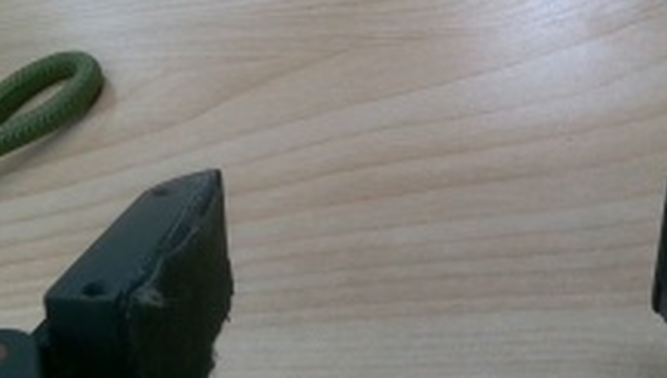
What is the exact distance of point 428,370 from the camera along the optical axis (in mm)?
123

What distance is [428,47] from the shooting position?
0.180 meters

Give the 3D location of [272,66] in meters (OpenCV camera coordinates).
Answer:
(-0.017, -0.035, 0.192)

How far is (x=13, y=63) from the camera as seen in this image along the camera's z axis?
0.753ft

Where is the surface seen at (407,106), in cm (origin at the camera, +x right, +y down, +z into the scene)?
(1.9, -2.1, 16.8)

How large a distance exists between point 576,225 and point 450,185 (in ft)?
0.095

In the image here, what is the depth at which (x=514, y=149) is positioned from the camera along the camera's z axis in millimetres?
150

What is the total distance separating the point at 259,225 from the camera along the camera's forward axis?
0.156 m

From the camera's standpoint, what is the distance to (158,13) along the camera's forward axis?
226 millimetres

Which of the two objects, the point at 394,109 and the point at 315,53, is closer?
the point at 394,109

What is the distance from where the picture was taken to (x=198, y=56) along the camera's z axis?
0.670 ft

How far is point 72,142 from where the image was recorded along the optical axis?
0.193 meters

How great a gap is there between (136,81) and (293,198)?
0.248 feet

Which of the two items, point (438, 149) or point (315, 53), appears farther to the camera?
point (315, 53)

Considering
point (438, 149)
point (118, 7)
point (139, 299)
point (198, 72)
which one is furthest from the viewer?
point (118, 7)

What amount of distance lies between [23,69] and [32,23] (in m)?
0.040

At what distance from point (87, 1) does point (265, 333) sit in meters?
0.160

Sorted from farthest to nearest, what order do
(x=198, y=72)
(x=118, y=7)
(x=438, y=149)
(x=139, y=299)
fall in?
(x=118, y=7) → (x=198, y=72) → (x=438, y=149) → (x=139, y=299)

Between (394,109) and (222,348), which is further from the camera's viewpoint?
(394,109)

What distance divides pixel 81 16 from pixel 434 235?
160 mm

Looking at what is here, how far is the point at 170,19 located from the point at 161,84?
3.3 centimetres

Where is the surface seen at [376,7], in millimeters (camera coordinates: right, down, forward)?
(13, -54, 197)

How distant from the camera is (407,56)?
0.589 feet
